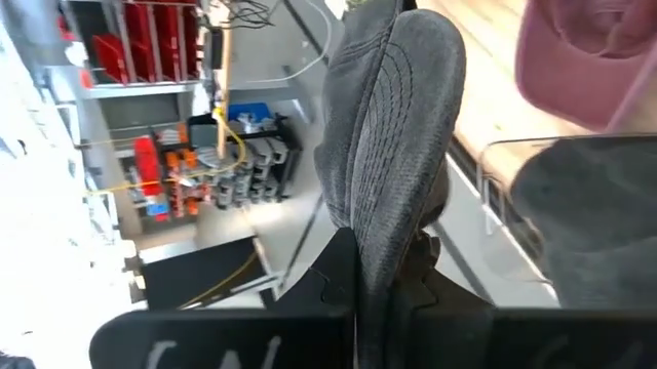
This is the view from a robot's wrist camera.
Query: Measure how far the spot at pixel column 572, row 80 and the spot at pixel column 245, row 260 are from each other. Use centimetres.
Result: 494.1 centimetres.
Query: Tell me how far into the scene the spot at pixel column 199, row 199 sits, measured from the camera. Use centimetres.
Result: 326.3 centimetres.
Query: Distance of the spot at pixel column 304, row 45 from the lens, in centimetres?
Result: 277.4 centimetres.
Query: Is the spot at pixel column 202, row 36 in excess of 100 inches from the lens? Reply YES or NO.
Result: NO.
